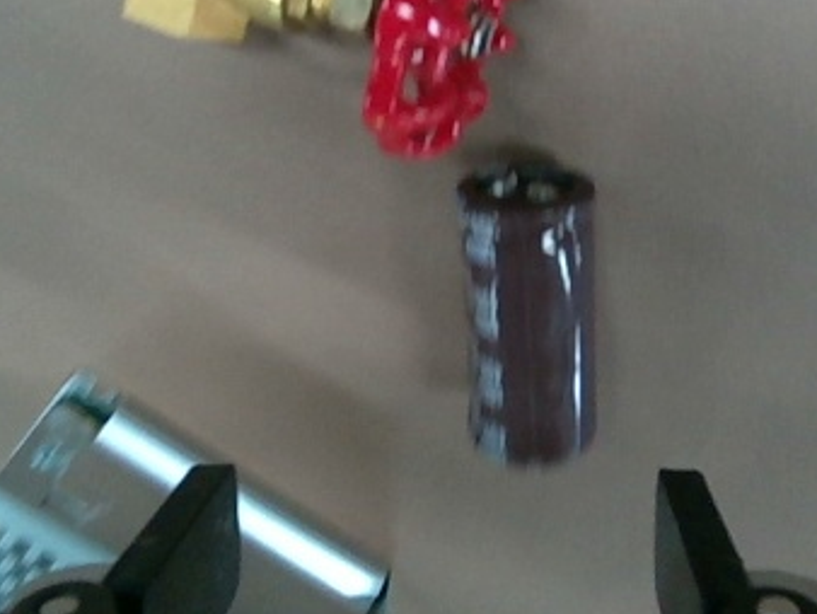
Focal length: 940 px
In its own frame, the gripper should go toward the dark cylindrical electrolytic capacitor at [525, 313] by 0.01 m right and 0.03 m up.
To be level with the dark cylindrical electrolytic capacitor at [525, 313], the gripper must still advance 0.03 m.
